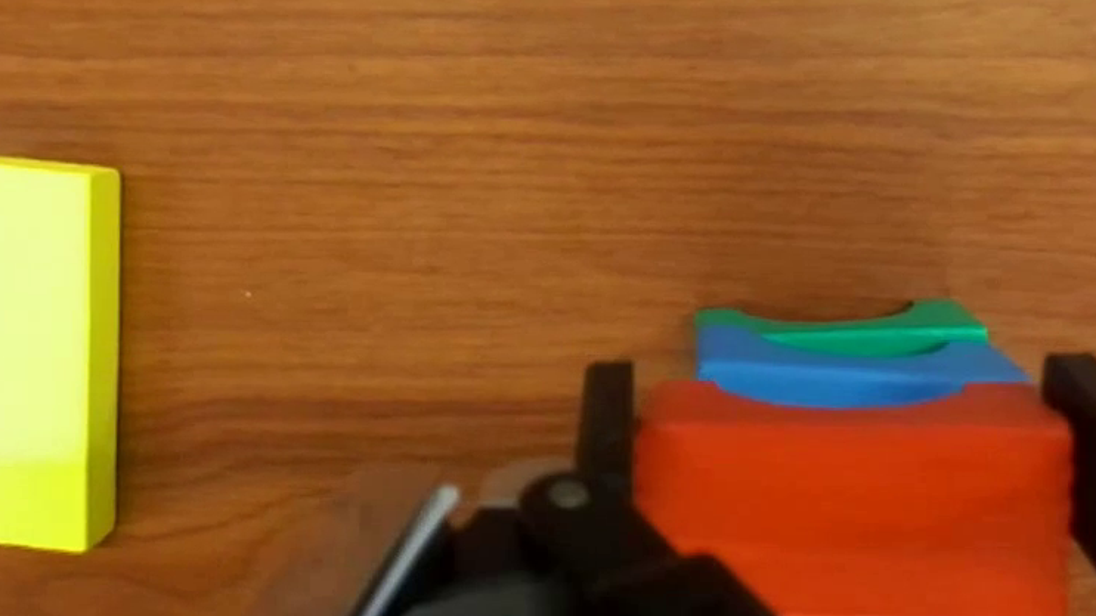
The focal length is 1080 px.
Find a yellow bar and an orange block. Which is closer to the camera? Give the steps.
Yellow bar: at (39, 207), depth ≈ 24.1 cm
Orange block: at (879, 514), depth ≈ 15.4 cm
Depths: 15.4 < 24.1
Answer: orange block
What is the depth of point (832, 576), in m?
0.15
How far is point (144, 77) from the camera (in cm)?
25.3
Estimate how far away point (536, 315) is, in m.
0.26
